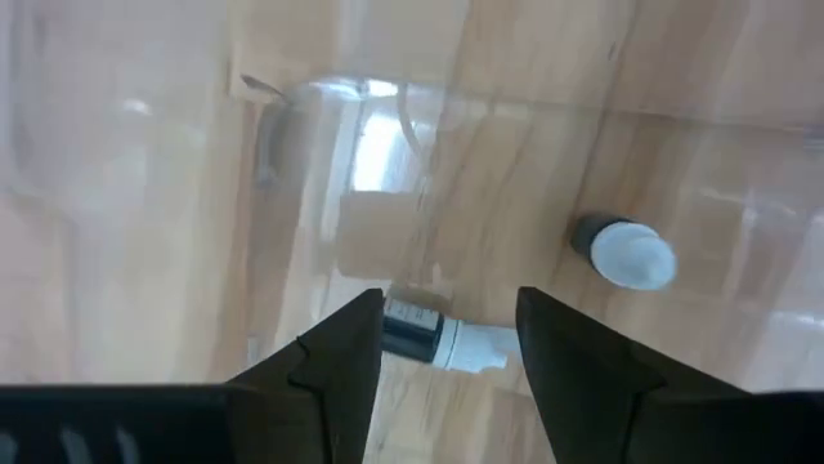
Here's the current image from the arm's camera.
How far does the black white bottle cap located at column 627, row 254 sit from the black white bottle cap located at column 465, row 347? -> 68 mm.
